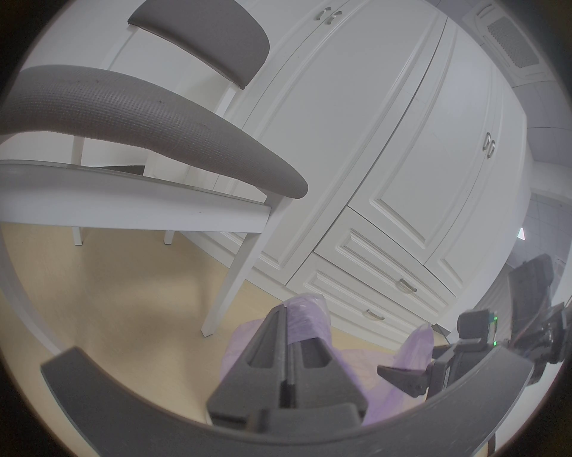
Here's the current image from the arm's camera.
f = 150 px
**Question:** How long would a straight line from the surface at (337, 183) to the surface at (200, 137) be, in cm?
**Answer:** 41.8cm

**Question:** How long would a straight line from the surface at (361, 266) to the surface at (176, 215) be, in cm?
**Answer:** 53.3cm

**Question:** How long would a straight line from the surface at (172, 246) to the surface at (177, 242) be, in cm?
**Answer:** 3.5cm

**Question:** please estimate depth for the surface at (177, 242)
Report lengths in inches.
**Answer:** 21.2in

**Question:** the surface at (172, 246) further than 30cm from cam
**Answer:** Yes

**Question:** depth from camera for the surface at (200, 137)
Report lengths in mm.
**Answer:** 74mm

